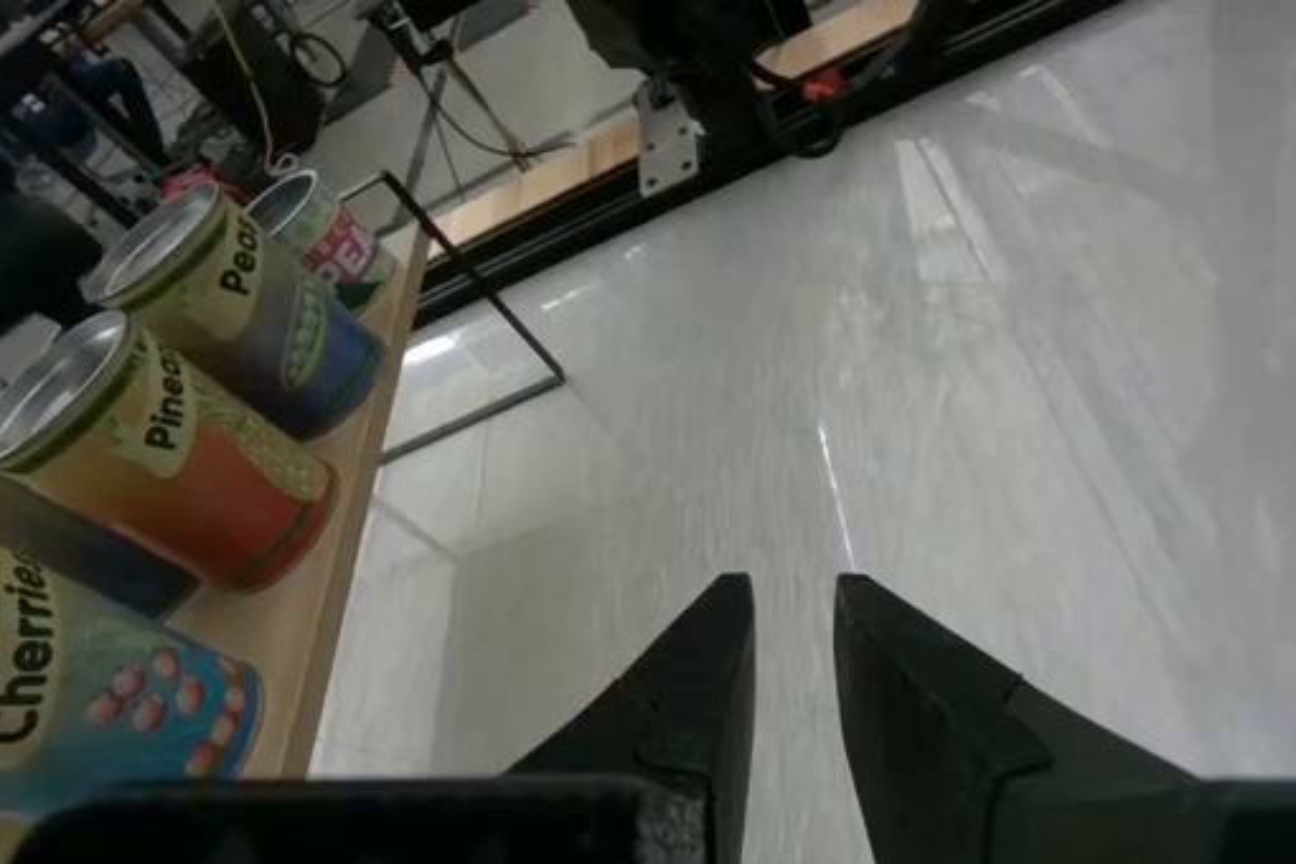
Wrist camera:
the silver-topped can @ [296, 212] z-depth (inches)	15.2
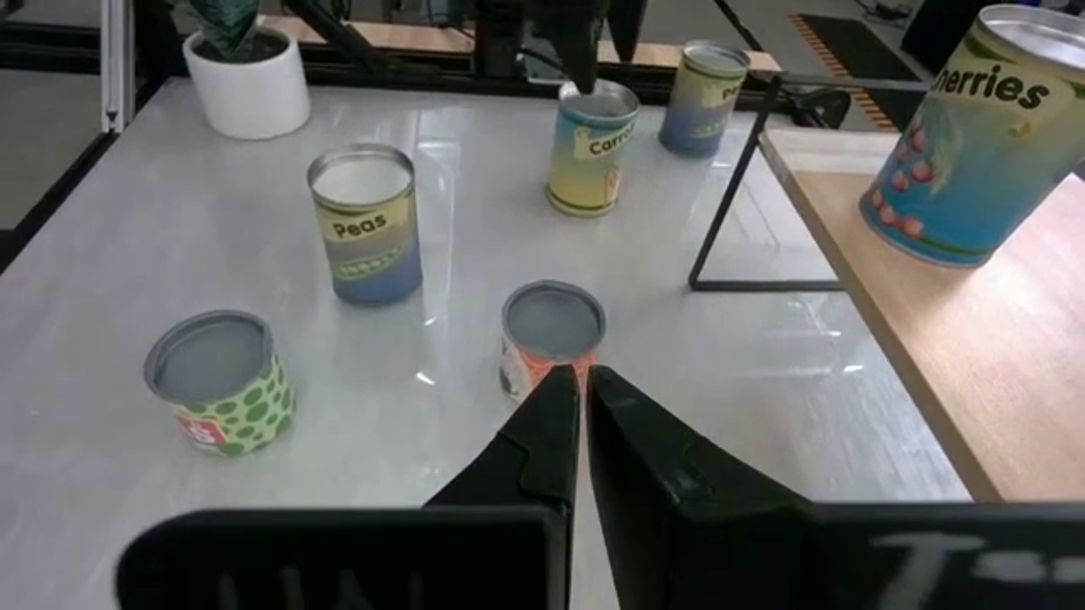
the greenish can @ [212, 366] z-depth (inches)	11.7
